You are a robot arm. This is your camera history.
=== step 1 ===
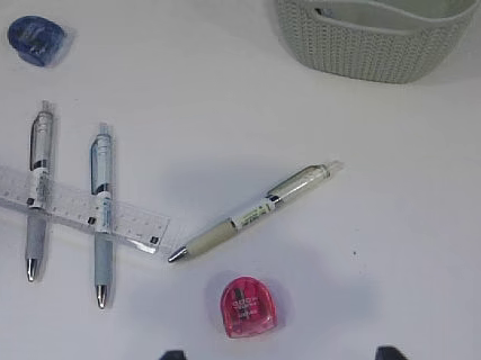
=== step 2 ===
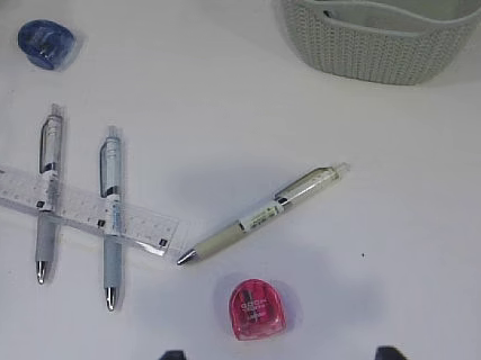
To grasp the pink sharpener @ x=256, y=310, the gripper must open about 3.9 centimeters.
